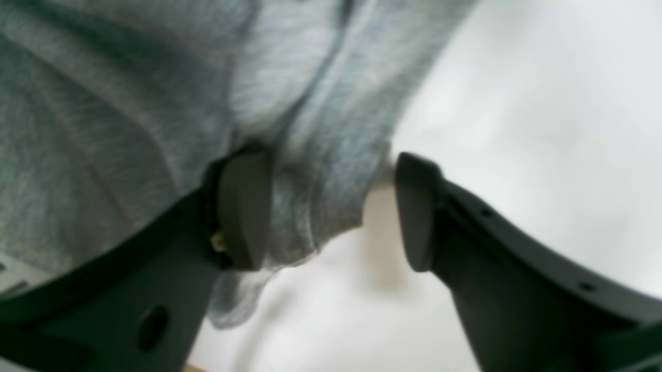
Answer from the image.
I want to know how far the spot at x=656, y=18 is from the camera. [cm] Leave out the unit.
11.2
